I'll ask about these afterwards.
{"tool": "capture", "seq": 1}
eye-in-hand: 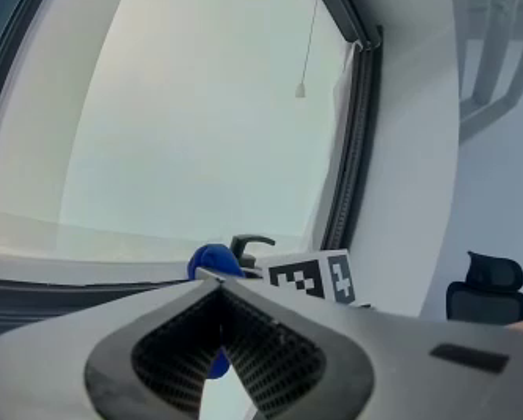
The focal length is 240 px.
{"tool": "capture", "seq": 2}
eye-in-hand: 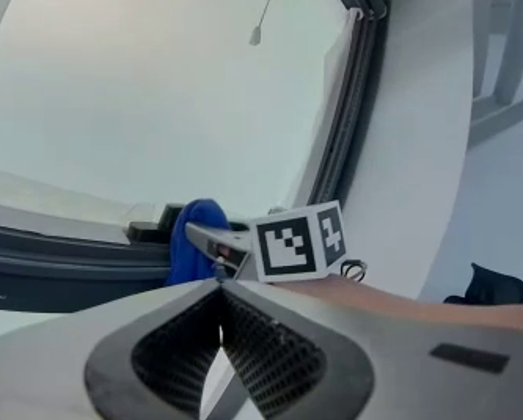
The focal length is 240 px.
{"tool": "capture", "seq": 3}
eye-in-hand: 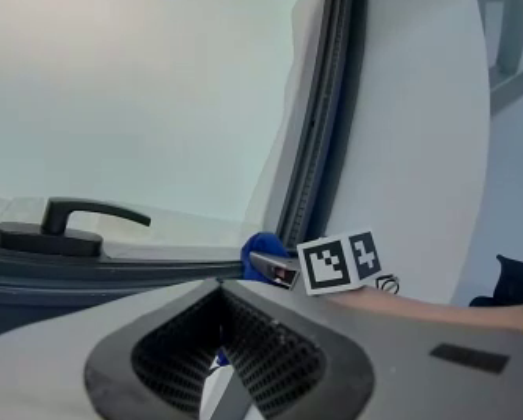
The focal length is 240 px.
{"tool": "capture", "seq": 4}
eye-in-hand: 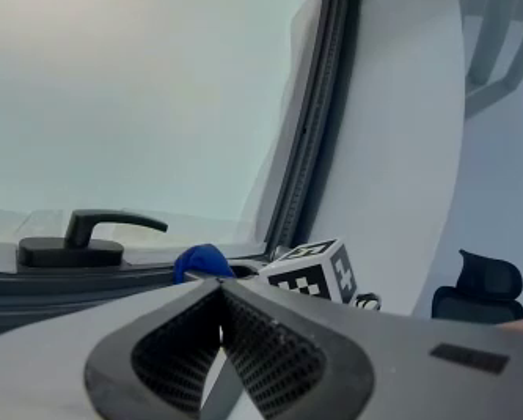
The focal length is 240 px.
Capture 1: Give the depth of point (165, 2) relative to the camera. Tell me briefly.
Maybe 0.226 m.
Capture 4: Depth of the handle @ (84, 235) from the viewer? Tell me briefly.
About 0.213 m from the camera.
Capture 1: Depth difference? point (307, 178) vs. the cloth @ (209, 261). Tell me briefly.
Around 0.317 m deeper.
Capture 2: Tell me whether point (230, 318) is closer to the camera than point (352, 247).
Yes
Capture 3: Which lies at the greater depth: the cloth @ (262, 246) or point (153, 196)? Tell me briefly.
Probably the cloth @ (262, 246).
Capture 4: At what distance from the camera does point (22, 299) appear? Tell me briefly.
Approximately 0.150 m.
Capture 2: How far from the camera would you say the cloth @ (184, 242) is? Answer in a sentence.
The camera is 0.322 m from the cloth @ (184, 242).
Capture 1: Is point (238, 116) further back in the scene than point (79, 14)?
Yes
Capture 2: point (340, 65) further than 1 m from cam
No
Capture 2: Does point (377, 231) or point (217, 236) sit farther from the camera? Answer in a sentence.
Point (377, 231) is more distant.
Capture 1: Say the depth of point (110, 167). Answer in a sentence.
It's roughly 0.250 m from the lens.
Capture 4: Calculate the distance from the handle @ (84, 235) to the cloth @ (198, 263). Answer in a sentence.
That's roughly 0.141 m.
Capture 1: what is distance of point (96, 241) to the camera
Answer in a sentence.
I'd say 0.261 m.
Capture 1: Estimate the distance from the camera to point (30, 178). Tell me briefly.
0.179 m.
